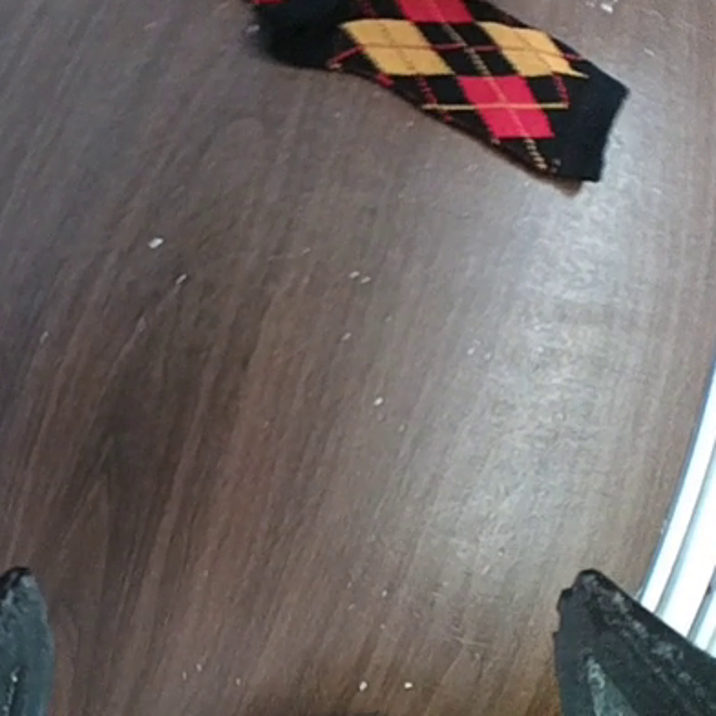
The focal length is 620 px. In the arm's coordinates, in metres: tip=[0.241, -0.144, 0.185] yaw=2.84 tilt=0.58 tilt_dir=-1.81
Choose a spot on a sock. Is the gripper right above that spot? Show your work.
Sock: pixel (382, 13)
Where the gripper would land: (319, 473)
Error right in the picture ≈ 0.033 m
Error up in the picture ≈ 0.226 m
Picture right, in the arm's axes = (cos(yaw), sin(yaw)) = (cos(2.84), sin(2.84)) = (-0.955, 0.297)
Picture up, in the arm's axes = (-sin(yaw), cos(yaw)) = (-0.297, -0.955)
Move = error right * picture right + error up * picture up = 0.033 * (-0.955, 0.297) + 0.226 * (-0.297, -0.955) = (-0.099, -0.206) m
Target = tip + move = (0.241, -0.144) + (-0.099, -0.206) = (0.142, -0.350) m
Distance to move = sqrt((-0.099)^2 + (-0.206)^2) = 0.229 m
Lined up (within 0.02 m)? 0.229 >= 0.02, so no
